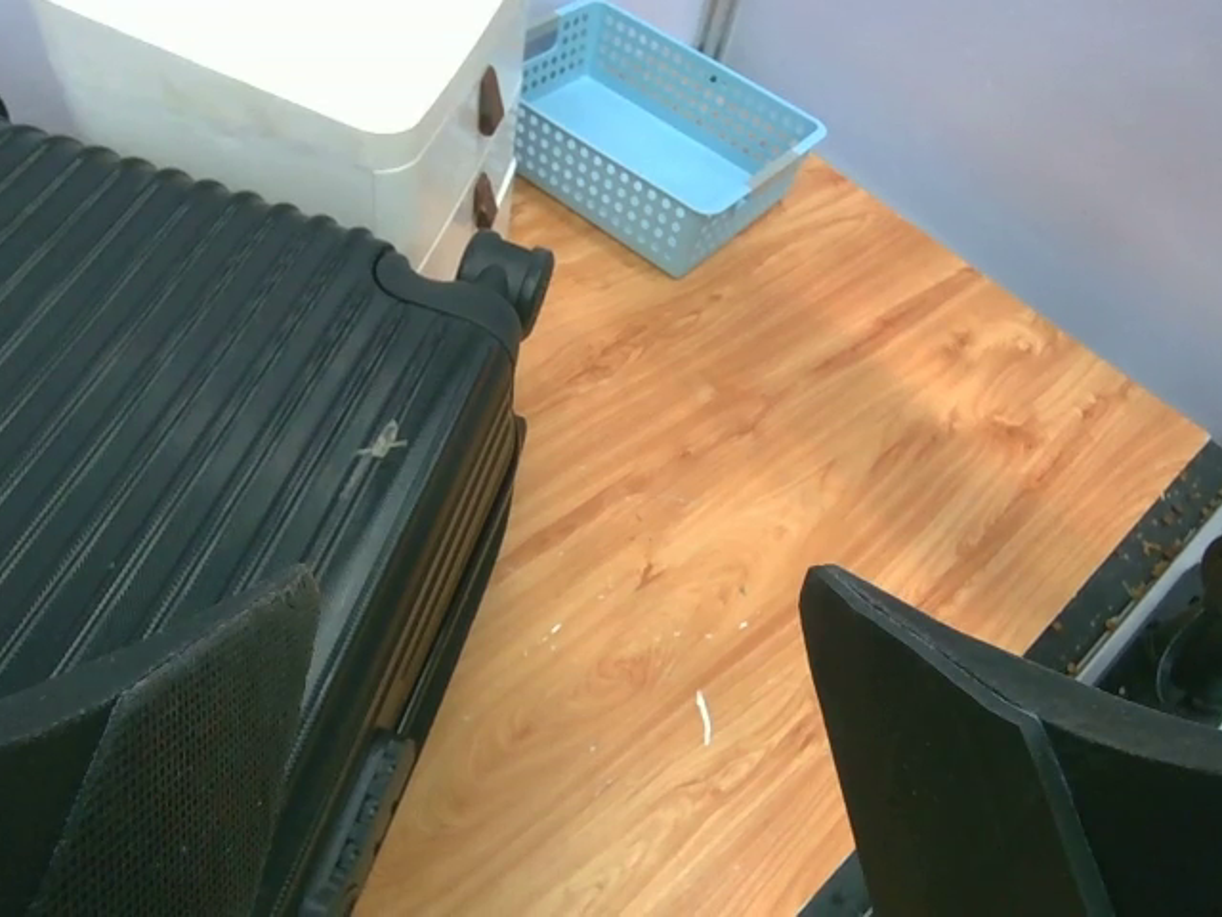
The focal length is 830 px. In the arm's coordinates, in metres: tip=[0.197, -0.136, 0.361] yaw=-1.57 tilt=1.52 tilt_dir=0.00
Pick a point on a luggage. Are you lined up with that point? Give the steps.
Luggage: pixel (130, 428)
Where the gripper would land if it went straight down: (484, 903)
Error right in the picture ≈ -0.152 m
Error up in the picture ≈ 0.117 m
Picture right, in the arm's axes = (cos(yaw), sin(yaw)) = (cos(-1.57), sin(-1.57)) = (0.001, -1.000)
Picture up, in the arm's axes = (-sin(yaw), cos(yaw)) = (1.000, 0.001)
Move = error right * picture right + error up * picture up = -0.152 * (0.001, -1.000) + 0.117 * (1.000, 0.001) = (0.117, 0.152) m
Goal = tip + move = (0.197, -0.136) + (0.117, 0.152) = (0.314, 0.016) m
Length of the move = sqrt(0.117^2 + 0.152^2) = 0.192 m
Lined up (within 0.02 m)? 0.192 >= 0.02, so no
